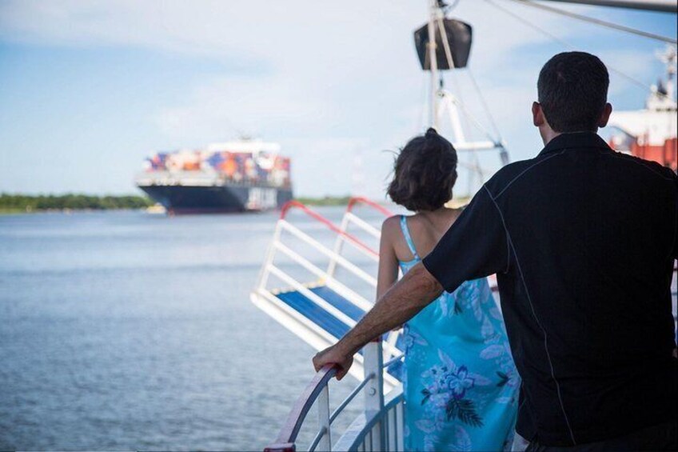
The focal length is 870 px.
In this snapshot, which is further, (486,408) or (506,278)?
(486,408)

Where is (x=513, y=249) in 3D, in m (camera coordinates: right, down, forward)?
(0.29, 0.04, 1.44)

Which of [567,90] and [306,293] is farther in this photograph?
[306,293]

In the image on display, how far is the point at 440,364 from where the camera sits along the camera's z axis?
2.38 meters

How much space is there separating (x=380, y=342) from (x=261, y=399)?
1110cm

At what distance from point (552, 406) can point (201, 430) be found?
11.0 m

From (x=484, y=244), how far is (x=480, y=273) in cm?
5

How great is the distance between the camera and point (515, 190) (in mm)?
1436

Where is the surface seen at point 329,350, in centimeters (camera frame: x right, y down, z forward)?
(-2, 26, 182)

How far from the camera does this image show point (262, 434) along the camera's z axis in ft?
37.1

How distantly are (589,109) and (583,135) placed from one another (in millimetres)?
53

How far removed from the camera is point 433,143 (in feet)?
8.14

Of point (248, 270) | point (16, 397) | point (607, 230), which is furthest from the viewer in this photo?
point (248, 270)

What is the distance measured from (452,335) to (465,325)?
48 mm

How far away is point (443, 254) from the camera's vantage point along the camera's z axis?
150cm

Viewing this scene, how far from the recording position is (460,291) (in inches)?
95.8

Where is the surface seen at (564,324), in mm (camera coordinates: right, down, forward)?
(367, 160, 1410)

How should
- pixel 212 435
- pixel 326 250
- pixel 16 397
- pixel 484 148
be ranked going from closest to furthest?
pixel 326 250 < pixel 484 148 < pixel 212 435 < pixel 16 397

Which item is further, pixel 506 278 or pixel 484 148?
pixel 484 148

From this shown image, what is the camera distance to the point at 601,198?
1407mm

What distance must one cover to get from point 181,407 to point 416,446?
460 inches

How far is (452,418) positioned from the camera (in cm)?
238

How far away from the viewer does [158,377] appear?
16656 mm
